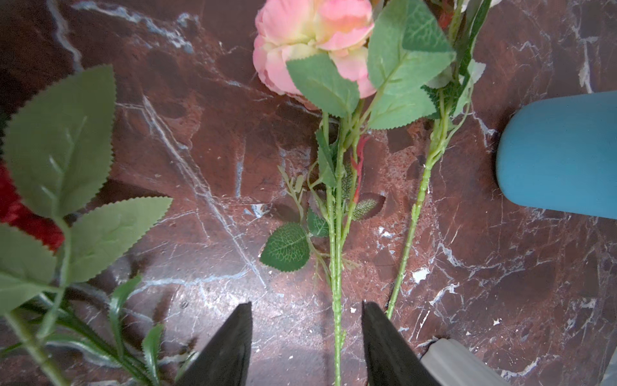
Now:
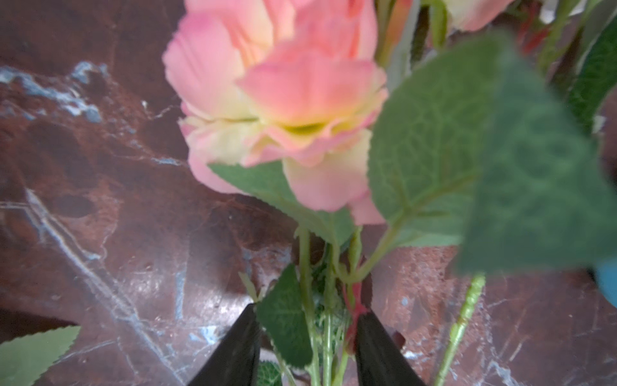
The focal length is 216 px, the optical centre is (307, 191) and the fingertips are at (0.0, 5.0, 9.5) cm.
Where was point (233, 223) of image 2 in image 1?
[274, 130]
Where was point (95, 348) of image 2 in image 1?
[181, 216]
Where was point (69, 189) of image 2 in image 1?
[170, 98]
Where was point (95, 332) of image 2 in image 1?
[182, 203]
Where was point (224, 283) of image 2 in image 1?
[267, 173]
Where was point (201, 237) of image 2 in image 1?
[253, 138]
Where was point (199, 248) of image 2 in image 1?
[252, 146]
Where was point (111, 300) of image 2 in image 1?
[194, 180]
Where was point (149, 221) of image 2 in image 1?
[221, 124]
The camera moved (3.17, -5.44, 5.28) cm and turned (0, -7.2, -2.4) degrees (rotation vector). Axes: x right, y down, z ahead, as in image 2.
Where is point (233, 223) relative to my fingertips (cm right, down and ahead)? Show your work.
Match in image 1: (274, 130)
Lens distortion: small
With the camera's turn undone = (274, 130) rotated by (0, 7.2, 2.4) degrees = (304, 130)
Parallax in y = 130 - 223 = -93 px
Pixels from centre = 130 - 191 = -61 px
Depth = (focal length * move down - pixels from centre * move ahead) / parallax = (216 * (-5.44) - (-61) * 5.28) / (-93) = (-1175.04 - (-322.08)) / (-93) = -852.96 / (-93) = 9.2 cm
Right of the camera = (x - centre x) * depth / focal length = (233 - 307) * 9.2 / 216 = -3.2 cm
Down from the camera = (y - centre y) * depth / focal length = (223 - 191) * 9.2 / 216 = 1.4 cm
From the fingertips = (right, down, depth) - fingertips = (-3.2, 1.4, 9.2) - (0.0, 5.0, 9.5) = (-3.2, -3.6, -0.3) cm
Between the fingers? no
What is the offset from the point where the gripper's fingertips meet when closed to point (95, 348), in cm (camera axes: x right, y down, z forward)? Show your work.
Match in image 1: (181, 216)
Lens distortion: small
With the camera's turn undone = (181, 216) rotated by (0, 7.2, 2.4) degrees = (214, 210)
Parallax in y = 210 - 348 = -138 px
Pixels from centre = 210 - 191 = 19 px
Depth = (focal length * move down - pixels from centre * move ahead) / parallax = (216 * (-5.44) - 19 * 5.28) / (-138) = (-1175.04 - 100.32) / (-138) = -1275.36 / (-138) = 9.2 cm
Right of the camera ~ -9.0 cm
Down from the camera ~ 6.2 cm
From the fingertips = (right, down, depth) - fingertips = (-9.0, 6.2, 9.2) - (0.0, 5.0, 9.5) = (-9.0, 1.2, -0.3) cm
Between the fingers? no
